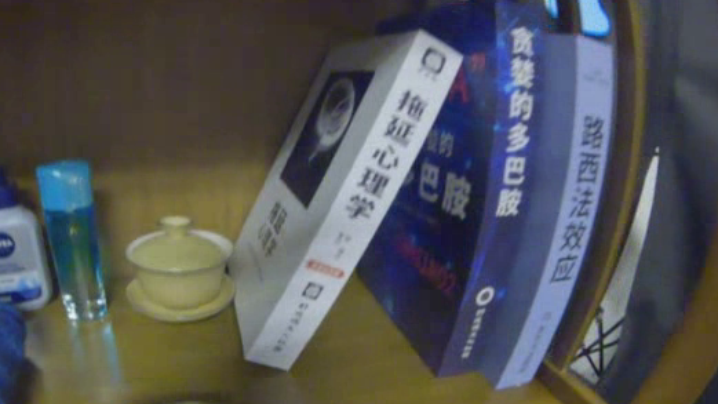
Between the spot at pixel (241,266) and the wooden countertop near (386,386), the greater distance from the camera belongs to the spot at pixel (241,266).
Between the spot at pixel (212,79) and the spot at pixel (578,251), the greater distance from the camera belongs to the spot at pixel (212,79).
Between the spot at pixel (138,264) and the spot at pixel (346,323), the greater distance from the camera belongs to the spot at pixel (346,323).
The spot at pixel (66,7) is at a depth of 29.7 centimeters.
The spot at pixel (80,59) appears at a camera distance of 31.5 centimeters.
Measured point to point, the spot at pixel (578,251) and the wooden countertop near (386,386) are 15.4 centimeters apart.
